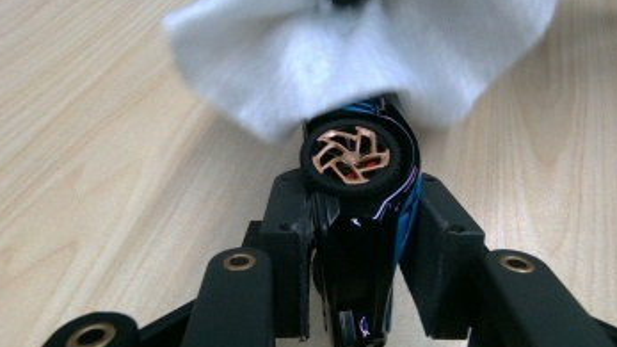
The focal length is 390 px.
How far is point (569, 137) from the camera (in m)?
0.176
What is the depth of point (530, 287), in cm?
6.2
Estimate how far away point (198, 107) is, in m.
0.187
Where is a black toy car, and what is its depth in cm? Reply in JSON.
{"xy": [360, 152], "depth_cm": 7.8}
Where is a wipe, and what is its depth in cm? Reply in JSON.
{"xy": [285, 54], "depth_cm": 10.2}
